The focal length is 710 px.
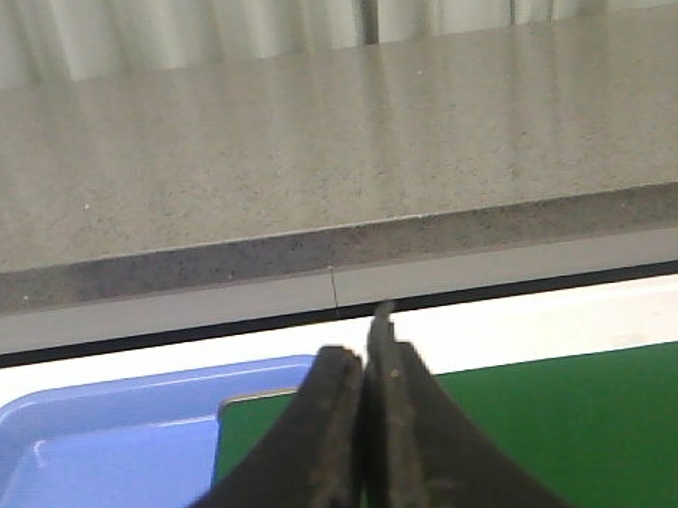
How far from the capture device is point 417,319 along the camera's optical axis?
62.9cm

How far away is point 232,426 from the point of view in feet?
1.429

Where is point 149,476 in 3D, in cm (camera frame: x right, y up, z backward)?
(-13.0, -15.2, -50.0)

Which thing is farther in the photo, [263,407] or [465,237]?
[465,237]

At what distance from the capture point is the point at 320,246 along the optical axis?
0.600 meters

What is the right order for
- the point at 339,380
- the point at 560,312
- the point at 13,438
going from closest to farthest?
the point at 339,380 < the point at 13,438 < the point at 560,312

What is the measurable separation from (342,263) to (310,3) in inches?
26.82

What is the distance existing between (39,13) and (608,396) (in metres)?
1.063

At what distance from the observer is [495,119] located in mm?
778

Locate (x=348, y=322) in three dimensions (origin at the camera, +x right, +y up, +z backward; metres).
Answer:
(0.009, -0.061, -0.636)

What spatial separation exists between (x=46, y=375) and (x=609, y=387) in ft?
1.490

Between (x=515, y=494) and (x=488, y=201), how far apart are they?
21.39 inches

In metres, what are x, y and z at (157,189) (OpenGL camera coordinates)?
(-0.180, 0.064, -0.710)

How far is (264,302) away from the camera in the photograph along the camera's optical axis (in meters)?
0.632

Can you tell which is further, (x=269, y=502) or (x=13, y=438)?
(x=13, y=438)

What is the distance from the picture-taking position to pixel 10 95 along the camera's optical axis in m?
1.121

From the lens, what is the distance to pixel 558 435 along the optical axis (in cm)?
39.5

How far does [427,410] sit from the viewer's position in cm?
9.3

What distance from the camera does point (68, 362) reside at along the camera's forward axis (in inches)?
24.89

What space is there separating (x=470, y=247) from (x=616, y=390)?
0.215 m

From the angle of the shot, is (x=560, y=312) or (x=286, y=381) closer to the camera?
(x=286, y=381)

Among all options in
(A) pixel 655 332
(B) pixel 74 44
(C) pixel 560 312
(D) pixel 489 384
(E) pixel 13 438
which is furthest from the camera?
(B) pixel 74 44

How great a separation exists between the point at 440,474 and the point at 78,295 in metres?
0.580
